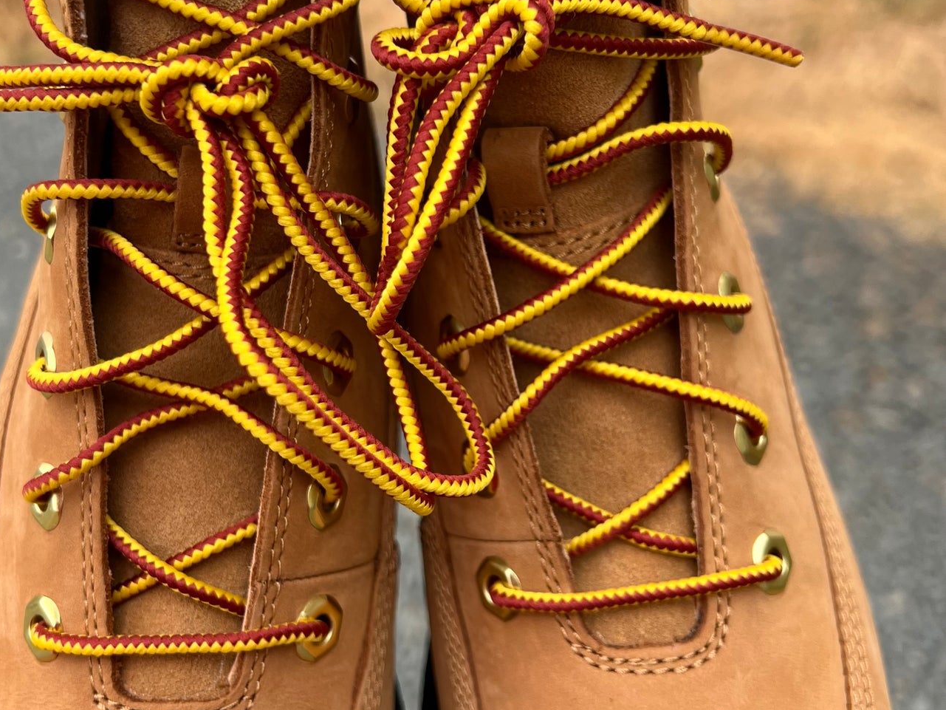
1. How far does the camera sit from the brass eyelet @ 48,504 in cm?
Looks like 32.2 centimetres.
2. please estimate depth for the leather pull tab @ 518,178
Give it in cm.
Roughly 32.4 centimetres from the viewpoint.
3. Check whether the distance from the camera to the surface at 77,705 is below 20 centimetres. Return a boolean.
False
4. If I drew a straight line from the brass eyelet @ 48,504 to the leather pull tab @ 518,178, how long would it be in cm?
12.5 centimetres or so.
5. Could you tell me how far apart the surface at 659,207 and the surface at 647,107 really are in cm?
Straight line: 2.3 centimetres.
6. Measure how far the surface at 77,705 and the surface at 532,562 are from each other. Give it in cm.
Somewhere around 10.2 centimetres.
